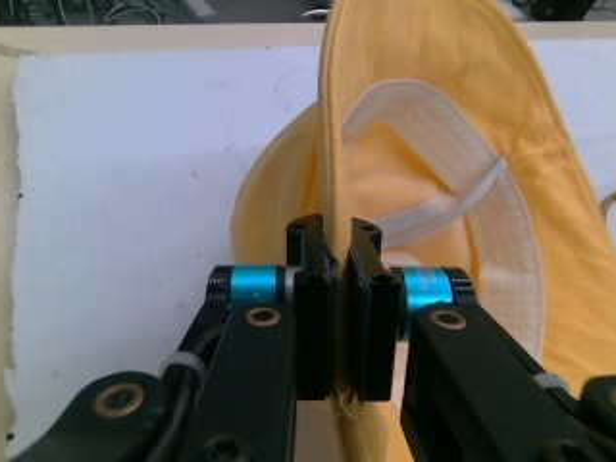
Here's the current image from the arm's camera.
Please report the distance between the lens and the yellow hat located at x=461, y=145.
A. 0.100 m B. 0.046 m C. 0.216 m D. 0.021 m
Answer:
C
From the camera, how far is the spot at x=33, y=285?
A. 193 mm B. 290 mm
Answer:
A
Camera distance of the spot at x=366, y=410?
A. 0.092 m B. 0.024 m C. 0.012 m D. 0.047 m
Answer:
A
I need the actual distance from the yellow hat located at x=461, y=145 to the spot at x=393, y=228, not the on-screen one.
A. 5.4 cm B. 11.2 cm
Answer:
A
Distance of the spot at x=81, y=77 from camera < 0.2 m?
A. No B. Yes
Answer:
A
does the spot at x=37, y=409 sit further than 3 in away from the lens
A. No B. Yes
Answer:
B
